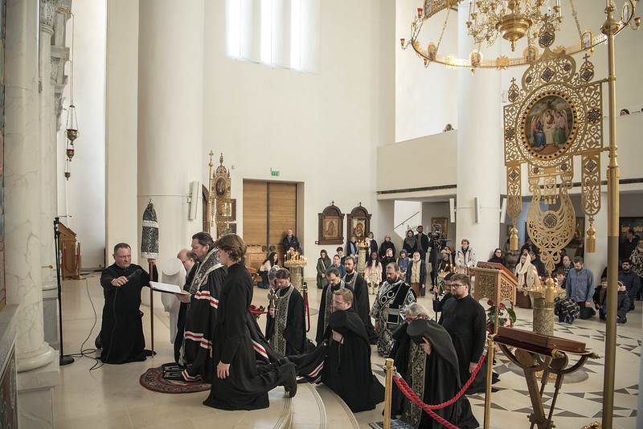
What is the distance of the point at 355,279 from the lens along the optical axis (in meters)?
7.42

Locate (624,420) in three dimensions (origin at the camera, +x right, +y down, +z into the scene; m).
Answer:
(3.37, 2.29, 5.23)

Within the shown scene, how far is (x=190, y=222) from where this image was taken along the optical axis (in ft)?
35.4

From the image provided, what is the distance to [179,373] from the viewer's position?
5.38 m

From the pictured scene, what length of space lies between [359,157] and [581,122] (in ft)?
43.9

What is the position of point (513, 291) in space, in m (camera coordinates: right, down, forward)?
(3.28, 1.31, 8.05)

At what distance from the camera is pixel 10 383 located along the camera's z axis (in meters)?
3.09

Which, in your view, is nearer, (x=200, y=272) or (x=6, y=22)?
(x=6, y=22)

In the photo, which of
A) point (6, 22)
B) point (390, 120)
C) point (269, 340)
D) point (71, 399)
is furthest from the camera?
point (390, 120)

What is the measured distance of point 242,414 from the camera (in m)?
4.30

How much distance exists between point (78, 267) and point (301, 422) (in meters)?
13.5

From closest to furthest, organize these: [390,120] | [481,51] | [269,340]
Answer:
[269,340] < [481,51] < [390,120]

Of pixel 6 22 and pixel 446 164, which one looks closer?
pixel 6 22

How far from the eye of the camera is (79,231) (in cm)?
1830

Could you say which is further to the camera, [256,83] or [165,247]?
[256,83]

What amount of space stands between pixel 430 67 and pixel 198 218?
16.0 m

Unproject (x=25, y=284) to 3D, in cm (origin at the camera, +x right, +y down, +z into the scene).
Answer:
(-234, 56, 371)

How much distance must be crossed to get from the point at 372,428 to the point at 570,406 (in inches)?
101

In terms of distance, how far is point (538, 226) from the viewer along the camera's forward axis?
206 inches

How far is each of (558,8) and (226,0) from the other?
12046 millimetres

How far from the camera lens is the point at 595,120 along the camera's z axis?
4762 millimetres

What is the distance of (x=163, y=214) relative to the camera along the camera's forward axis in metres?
10.4

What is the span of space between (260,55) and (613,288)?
14.9 m
